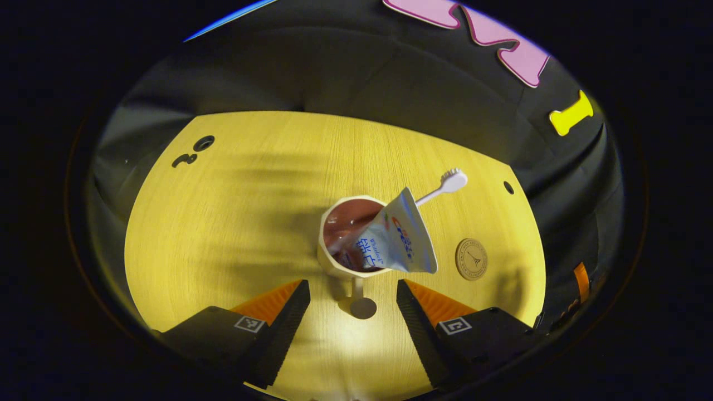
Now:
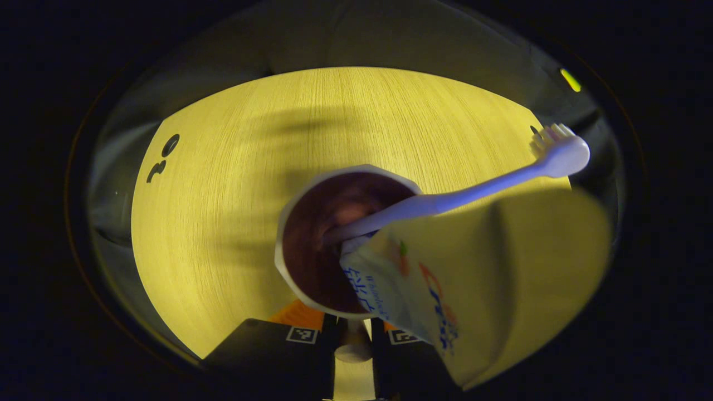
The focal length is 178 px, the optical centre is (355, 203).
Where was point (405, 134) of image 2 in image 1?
[393, 183]
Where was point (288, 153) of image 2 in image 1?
[309, 181]
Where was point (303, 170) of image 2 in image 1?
[319, 196]
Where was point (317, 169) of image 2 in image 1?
[328, 198]
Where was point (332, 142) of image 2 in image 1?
[342, 181]
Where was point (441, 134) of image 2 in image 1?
[420, 186]
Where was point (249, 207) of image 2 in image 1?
[272, 212]
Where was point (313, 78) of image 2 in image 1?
[336, 126]
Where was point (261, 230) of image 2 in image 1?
[278, 230]
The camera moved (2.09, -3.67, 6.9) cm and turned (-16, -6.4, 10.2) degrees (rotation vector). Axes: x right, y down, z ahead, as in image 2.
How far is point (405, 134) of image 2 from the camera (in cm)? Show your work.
Match in image 1: (393, 183)
Lens distortion: too large to triangulate
Estimated depth ≈ 19.7 cm
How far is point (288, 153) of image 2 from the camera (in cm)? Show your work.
Match in image 1: (309, 181)
Lens distortion: too large to triangulate
Estimated depth ≈ 17.9 cm
